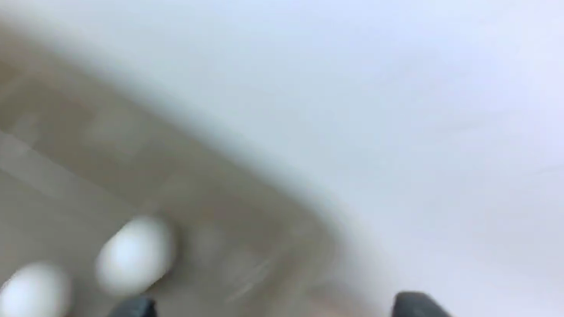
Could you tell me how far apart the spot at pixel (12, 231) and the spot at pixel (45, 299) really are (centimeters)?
Best guess: 7.0 centimeters.

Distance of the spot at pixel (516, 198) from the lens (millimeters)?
334 millimeters from the camera.

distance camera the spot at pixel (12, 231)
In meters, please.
The depth is 0.455 meters.

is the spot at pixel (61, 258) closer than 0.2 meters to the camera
No.

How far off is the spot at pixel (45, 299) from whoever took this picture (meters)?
0.408 meters from the camera.

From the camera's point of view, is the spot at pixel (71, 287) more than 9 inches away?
Yes.

